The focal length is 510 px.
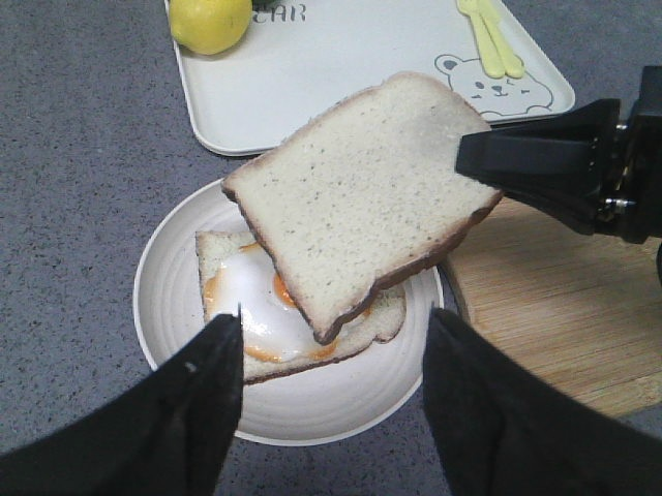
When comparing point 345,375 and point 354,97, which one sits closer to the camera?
point 354,97

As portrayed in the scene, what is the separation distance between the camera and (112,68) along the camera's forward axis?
45.5 centimetres

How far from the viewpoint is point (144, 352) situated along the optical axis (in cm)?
29.0

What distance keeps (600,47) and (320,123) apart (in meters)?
0.468

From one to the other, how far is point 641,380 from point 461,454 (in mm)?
314

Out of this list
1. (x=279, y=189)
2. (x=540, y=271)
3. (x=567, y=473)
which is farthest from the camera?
(x=540, y=271)

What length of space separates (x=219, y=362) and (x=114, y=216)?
309 mm

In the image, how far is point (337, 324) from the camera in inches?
9.61

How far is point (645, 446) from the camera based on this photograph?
66 millimetres

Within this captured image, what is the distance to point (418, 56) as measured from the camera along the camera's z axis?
20.93 inches

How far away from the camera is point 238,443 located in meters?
0.296

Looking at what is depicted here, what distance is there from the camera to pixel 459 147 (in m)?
0.271

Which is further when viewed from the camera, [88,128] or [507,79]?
[507,79]

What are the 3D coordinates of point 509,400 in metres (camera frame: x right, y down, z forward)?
(0.027, 0.027, 0.078)

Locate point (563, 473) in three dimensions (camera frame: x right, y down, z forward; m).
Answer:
(0.029, 0.032, 0.065)

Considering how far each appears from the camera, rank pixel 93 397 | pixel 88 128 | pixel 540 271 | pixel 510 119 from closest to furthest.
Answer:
pixel 93 397
pixel 540 271
pixel 88 128
pixel 510 119

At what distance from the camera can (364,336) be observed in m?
0.327

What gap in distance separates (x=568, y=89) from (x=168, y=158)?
397 mm

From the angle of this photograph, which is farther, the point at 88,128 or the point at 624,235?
the point at 88,128

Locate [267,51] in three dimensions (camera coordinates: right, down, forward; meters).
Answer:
(-0.063, -0.171, 0.499)

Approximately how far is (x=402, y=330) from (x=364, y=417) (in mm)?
68

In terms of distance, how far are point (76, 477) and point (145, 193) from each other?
34.7 centimetres

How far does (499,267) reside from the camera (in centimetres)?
37.6
